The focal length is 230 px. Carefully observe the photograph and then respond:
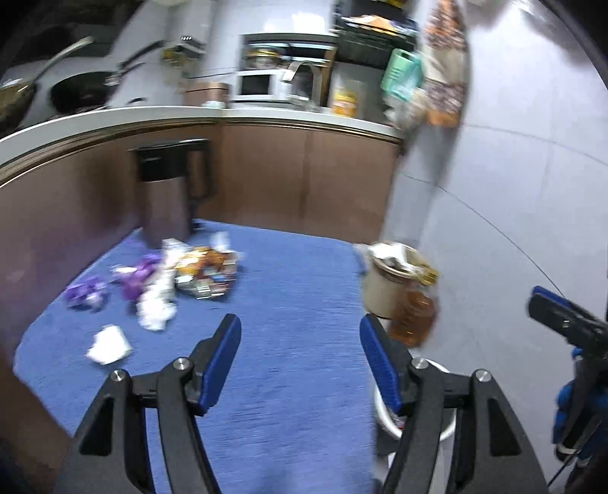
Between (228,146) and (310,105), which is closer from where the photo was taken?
(228,146)

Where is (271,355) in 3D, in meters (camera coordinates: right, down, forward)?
(-0.040, 0.135, 0.296)

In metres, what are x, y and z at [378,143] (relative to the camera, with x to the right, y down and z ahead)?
(0.377, -0.547, 1.006)

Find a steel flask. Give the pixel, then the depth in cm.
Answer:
(167, 198), 44.6 cm

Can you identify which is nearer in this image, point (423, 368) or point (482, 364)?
point (423, 368)

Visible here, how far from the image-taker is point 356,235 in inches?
50.21

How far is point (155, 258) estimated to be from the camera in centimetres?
39.9

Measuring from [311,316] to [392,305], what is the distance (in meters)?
0.704

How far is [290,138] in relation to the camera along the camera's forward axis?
1.041 m

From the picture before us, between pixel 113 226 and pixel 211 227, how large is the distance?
0.926 ft

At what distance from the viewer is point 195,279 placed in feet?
1.166

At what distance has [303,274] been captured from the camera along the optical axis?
46.4 cm

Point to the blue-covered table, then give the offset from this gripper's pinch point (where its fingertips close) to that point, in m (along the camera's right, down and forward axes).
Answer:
(304, 274), offset (0.006, 0.002, 0.334)

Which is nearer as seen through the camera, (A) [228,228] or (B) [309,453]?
(B) [309,453]

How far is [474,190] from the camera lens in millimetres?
621

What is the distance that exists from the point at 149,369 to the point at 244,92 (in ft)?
5.704

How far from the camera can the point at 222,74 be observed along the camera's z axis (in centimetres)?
127.1

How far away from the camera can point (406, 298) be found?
809mm

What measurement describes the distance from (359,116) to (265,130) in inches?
28.54

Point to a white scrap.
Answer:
(108, 344)
